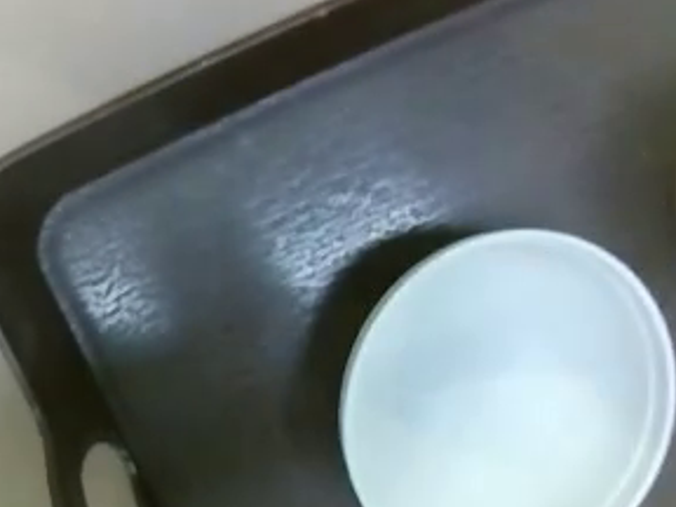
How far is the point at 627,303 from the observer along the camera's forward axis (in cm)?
29.5

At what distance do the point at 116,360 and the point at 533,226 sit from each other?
0.167 metres

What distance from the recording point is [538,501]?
300mm

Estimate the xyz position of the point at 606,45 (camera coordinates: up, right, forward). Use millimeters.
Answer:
(86, 113, 336)

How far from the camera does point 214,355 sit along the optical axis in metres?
0.297

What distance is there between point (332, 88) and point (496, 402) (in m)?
0.125

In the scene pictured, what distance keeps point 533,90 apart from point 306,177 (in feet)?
0.327

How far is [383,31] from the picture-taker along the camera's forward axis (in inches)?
12.03

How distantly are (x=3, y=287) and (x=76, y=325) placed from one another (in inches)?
1.12

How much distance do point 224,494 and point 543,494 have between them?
118 mm

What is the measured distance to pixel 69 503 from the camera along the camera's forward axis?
11.19 inches

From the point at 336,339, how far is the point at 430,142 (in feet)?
0.264

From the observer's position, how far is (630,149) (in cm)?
33.9

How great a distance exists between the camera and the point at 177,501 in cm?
29.7

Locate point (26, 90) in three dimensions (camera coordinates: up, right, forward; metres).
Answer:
(0.057, -0.103, 0.270)

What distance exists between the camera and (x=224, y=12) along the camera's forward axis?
0.950ft

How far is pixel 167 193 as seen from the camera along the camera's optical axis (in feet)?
0.946

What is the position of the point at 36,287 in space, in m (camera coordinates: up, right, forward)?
(-0.011, -0.102, 0.276)
